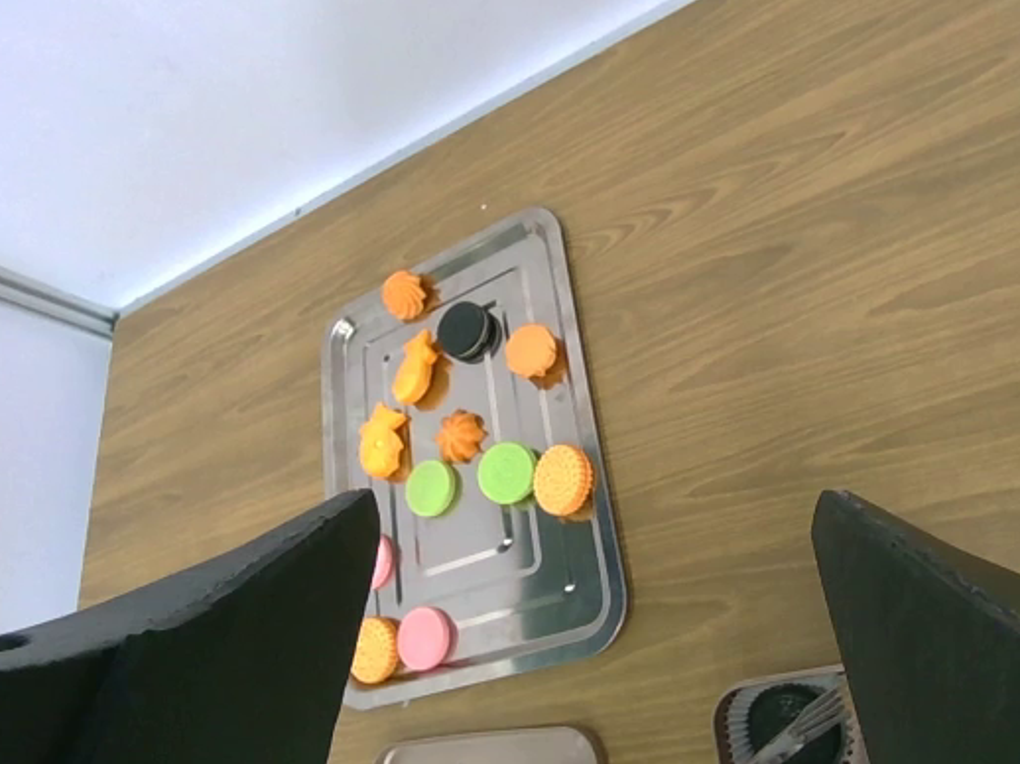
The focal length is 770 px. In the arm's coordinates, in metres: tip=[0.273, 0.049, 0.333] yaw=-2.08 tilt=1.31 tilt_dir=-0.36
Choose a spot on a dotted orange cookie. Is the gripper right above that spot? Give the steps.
Dotted orange cookie: pixel (566, 471)
Where the gripper would land: (895, 647)
Gap right in the picture ≈ -0.189 m
Gap up in the picture ≈ 0.121 m
Picture right, in the arm's axes = (cos(yaw), sin(yaw)) = (cos(-2.08), sin(-2.08)) = (-0.487, -0.873)
Picture up, in the arm's axes = (-sin(yaw), cos(yaw)) = (0.873, -0.487)
Move = gap right × picture right + gap up × picture up = -0.189 × (-0.487, -0.873) + 0.121 × (0.873, -0.487) = (0.198, 0.106) m
Goal = tip + move = (0.273, 0.049) + (0.198, 0.106) = (0.471, 0.155) m
Distance to move = √(0.198² + 0.106²) = 0.225 m
Lined up (within 0.02 m)? 0.225 ≥ 0.02, so no
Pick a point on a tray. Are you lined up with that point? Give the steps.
Tray: pixel (526, 579)
Where the gripper would land: (895, 647)
Gap right in the picture ≈ -0.235 m
Gap up in the picture ≈ 0.058 m
Picture right, in the arm's axes = (cos(yaw), sin(yaw)) = (cos(-2.08), sin(-2.08)) = (-0.487, -0.873)
Picture up, in the arm's axes = (-sin(yaw), cos(yaw)) = (0.873, -0.487)
Move = gap right × picture right + gap up × picture up = -0.235 × (-0.487, -0.873) + 0.058 × (0.873, -0.487) = (0.165, 0.177) m
Goal = tip + move = (0.273, 0.049) + (0.165, 0.177) = (0.438, 0.226) m
Distance to move = √(0.165² + 0.177²) = 0.242 m
Lined up (within 0.02 m)? 0.242 ≥ 0.02, so no
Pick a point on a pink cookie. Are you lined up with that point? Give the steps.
Pink cookie: pixel (424, 636)
Where the gripper would land: (895, 647)
Gap right in the picture ≈ -0.320 m
Gap up in the picture ≈ 0.023 m
Picture right, in the arm's axes = (cos(yaw), sin(yaw)) = (cos(-2.08), sin(-2.08)) = (-0.487, -0.873)
Picture up, in the arm's axes = (-sin(yaw), cos(yaw)) = (0.873, -0.487)
Move = gap right × picture right + gap up × picture up = -0.320 × (-0.487, -0.873) + 0.023 × (0.873, -0.487) = (0.176, 0.268) m
Goal = tip + move = (0.273, 0.049) + (0.176, 0.268) = (0.449, 0.317) m
Distance to move = √(0.176² + 0.268²) = 0.321 m
Lined up (within 0.02 m)? 0.321 ≥ 0.02, so no
